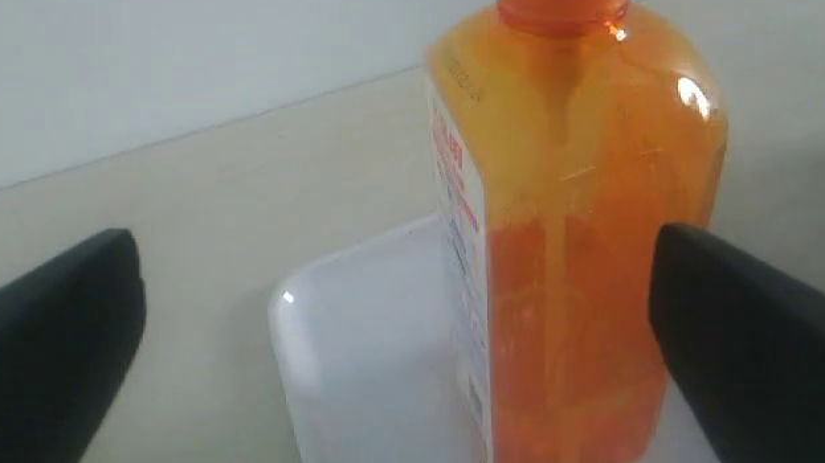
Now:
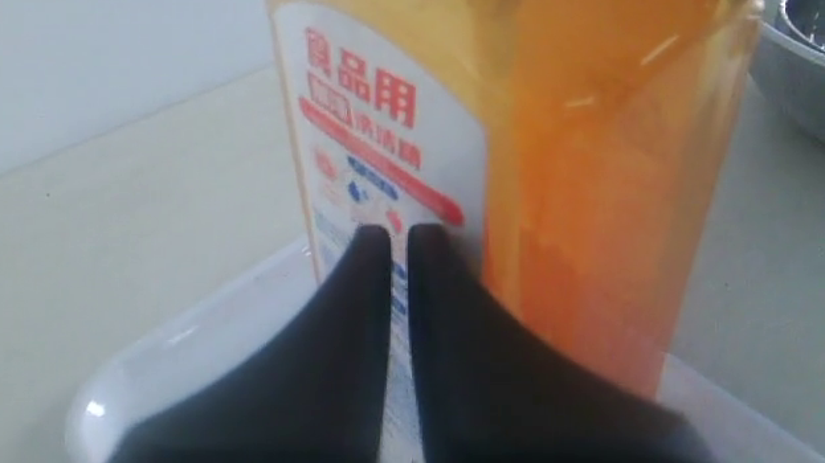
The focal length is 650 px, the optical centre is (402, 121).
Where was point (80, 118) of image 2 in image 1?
[312, 86]
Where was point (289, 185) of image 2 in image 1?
hidden
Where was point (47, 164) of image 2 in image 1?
[286, 117]
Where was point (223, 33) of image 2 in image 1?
[425, 30]
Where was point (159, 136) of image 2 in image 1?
[365, 108]
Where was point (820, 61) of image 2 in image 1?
out of view
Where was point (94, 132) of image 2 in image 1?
[320, 97]
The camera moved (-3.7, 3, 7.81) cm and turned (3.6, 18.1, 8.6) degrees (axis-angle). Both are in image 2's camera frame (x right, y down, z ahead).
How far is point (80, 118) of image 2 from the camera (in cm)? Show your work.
Same point in image 1: (312, 86)
Lens distortion: small
Corrected for the turn = (312, 86) rotated by (-3.6, -18.1, -8.6) degrees = (85, 157)
Parallax in y = 157 - 118 = 39 px
Pixels from centre = 157 - 121 = 36 px
Depth = (focal length * move down - pixels from centre * move ahead) / parallax = (650 * 3 - 36 * 7.81) / 39 = (1950 - 281.16) / 39 = 1668.84 / 39 = 42.8 cm
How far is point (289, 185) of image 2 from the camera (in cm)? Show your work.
Same point in image 1: hidden, so can't triangulate
Depth by eye ≈ 38.2 cm
